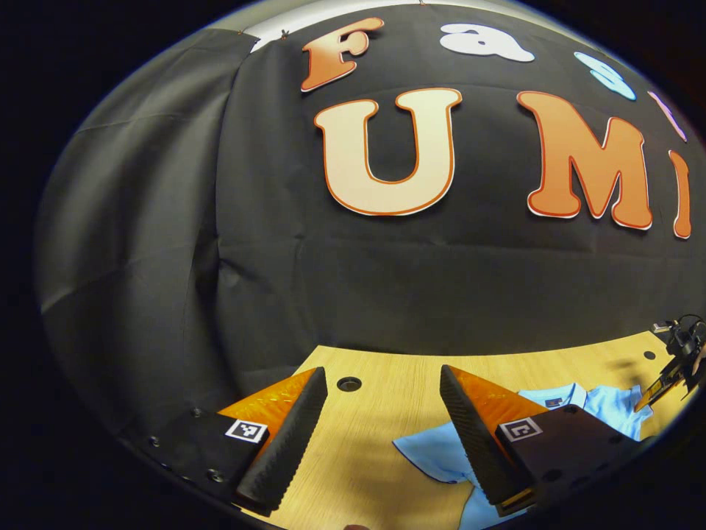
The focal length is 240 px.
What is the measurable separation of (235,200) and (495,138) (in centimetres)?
60.6

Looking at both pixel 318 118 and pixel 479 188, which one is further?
pixel 318 118

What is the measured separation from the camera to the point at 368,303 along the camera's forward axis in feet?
1.845

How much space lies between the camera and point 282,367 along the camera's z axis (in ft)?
2.063

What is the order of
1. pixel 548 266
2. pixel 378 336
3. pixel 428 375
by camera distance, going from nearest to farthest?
pixel 548 266
pixel 428 375
pixel 378 336

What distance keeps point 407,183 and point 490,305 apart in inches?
13.66

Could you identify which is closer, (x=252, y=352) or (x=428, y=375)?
(x=428, y=375)

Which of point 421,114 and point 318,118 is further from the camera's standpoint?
point 318,118

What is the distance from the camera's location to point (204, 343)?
464mm

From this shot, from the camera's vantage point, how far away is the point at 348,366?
21.21 inches

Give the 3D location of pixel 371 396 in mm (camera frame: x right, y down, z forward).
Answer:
(30, 305, 413)

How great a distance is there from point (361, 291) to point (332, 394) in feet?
0.929

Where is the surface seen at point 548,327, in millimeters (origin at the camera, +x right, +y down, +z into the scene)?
(456, 166, 393)

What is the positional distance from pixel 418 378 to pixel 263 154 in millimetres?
731

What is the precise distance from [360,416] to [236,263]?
1.599 ft

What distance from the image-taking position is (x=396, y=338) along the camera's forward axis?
55.8cm

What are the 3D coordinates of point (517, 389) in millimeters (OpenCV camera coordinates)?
(328, 294, 330)

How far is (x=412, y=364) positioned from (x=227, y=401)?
1.723 ft

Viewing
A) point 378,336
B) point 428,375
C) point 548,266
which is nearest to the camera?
point 548,266

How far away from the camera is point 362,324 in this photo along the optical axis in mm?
586

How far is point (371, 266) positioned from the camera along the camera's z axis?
1.746 ft

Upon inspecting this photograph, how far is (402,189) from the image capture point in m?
0.444

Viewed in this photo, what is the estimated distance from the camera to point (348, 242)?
54.3 cm
